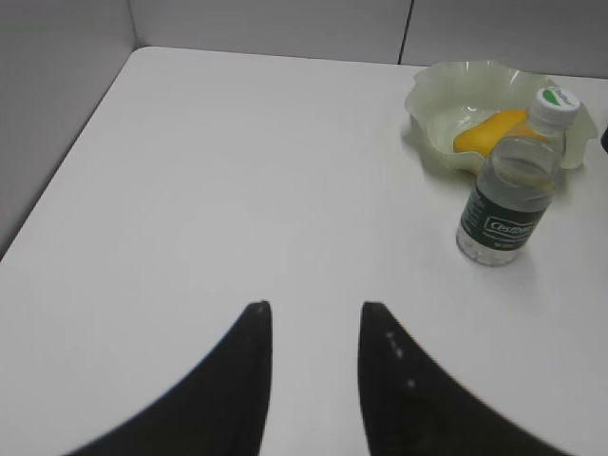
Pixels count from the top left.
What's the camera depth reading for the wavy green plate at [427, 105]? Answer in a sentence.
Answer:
Its depth is about 58.6 cm.
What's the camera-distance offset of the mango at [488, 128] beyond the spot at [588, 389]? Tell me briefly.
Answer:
by 15.4 cm
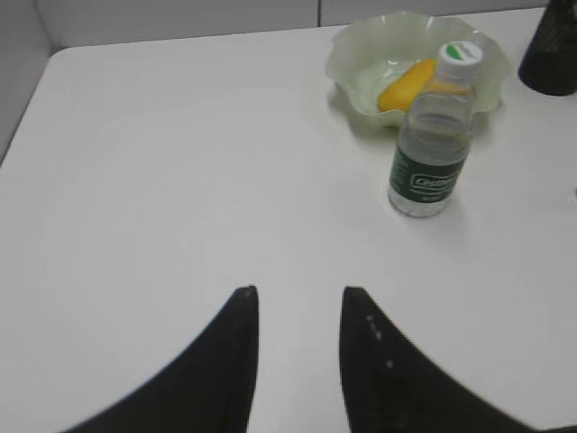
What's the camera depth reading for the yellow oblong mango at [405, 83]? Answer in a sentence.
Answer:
Its depth is about 50.4 cm.
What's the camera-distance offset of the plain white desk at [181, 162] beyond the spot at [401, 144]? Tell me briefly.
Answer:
by 10.7 cm
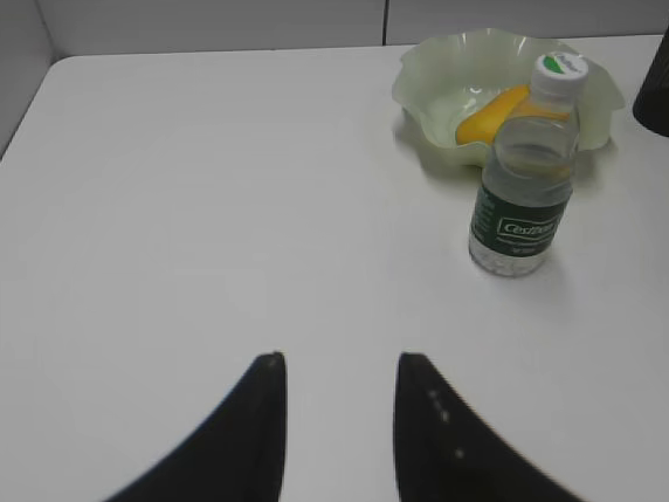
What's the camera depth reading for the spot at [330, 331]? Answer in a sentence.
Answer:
Its depth is about 41.9 cm.
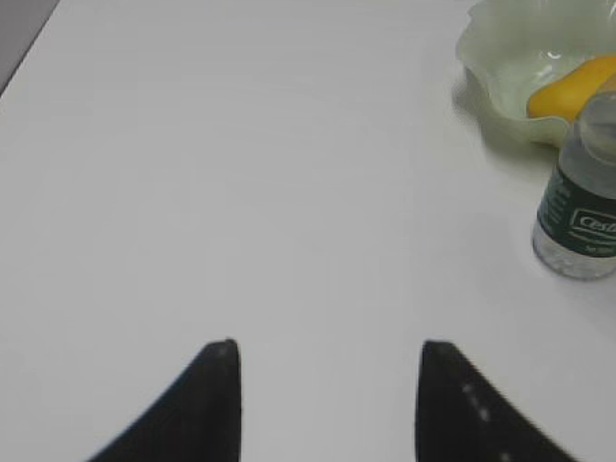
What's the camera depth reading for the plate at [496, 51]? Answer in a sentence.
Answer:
Its depth is about 58.7 cm.
